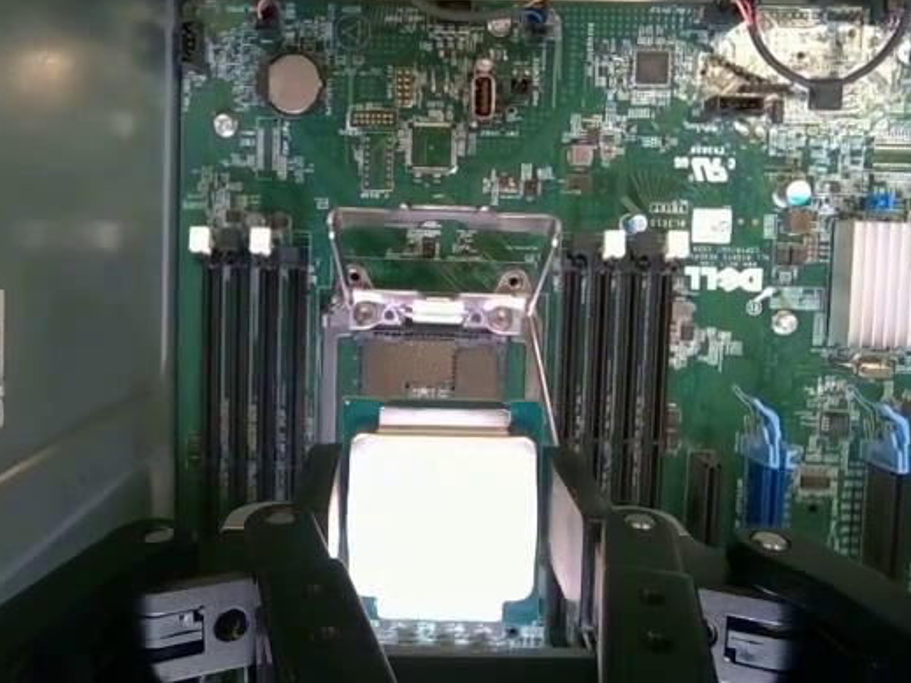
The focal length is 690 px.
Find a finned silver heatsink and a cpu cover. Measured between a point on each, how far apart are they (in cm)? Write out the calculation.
Finned silver heatsink: pixel (885, 281), depth ≈ 22.0 cm
Cpu cover: pixel (441, 250), depth ≈ 23.9 cm
Gap in the image plane ≈ 14.2 cm
Depth gap = 23.9 − 22.0 = 1.9 cm
Straight-line distance = √(gap in the image plane² + depth gap²) = √(14.2² + 1.9²) = 14.3 cm
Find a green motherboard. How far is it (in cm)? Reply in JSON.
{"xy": [402, 139], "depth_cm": 23.8}
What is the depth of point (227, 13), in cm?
23.9
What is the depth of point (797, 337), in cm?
23.4
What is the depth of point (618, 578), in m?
0.09
